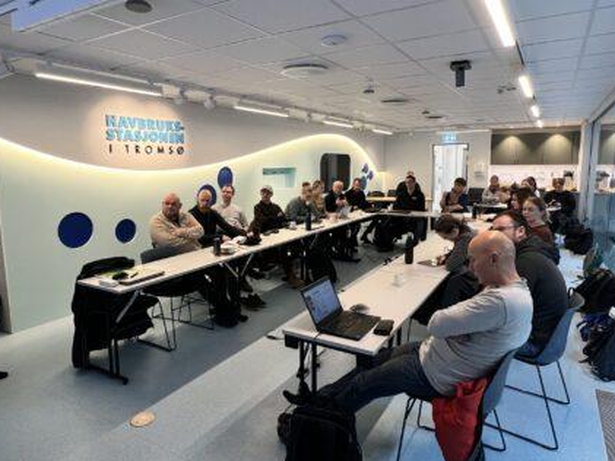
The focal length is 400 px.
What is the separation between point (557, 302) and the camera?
105 inches

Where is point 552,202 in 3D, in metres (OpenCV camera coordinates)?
(5.56, -0.66, 9.05)

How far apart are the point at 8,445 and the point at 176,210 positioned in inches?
106

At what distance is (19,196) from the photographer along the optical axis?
4.30m

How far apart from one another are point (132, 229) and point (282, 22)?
374cm

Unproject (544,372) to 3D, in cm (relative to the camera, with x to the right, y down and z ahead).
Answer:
(205, 123, 349)

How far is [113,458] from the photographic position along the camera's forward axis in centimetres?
246

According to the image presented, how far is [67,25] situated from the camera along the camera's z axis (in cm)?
292

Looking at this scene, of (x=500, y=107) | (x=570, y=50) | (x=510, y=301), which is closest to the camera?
(x=510, y=301)

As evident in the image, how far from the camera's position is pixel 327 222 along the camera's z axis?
6.67 metres

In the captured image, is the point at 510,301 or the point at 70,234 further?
the point at 70,234

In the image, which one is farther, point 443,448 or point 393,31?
point 393,31

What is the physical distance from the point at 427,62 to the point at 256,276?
3837mm

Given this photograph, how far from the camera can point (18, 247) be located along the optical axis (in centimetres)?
433

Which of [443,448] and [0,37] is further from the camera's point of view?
[0,37]

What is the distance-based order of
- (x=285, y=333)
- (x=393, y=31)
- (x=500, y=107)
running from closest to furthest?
1. (x=285, y=333)
2. (x=393, y=31)
3. (x=500, y=107)

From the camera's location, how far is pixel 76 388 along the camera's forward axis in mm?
3253

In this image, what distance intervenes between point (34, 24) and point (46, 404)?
266cm

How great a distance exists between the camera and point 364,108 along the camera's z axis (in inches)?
299

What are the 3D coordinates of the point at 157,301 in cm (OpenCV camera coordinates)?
(-146, 68, 386)

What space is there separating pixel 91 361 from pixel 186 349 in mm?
840

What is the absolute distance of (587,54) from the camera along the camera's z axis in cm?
402

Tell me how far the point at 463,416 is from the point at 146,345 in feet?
10.6
